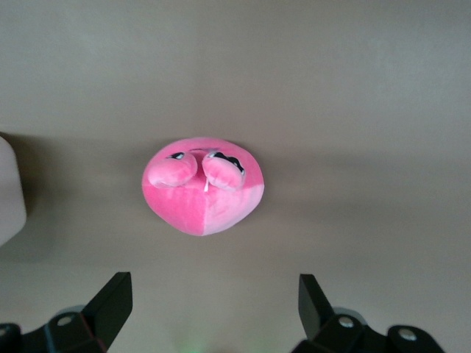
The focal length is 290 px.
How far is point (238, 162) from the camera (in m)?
0.353
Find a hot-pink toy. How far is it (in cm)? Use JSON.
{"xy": [203, 185], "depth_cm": 36.4}
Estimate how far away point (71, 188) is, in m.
0.518
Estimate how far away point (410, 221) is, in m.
0.546
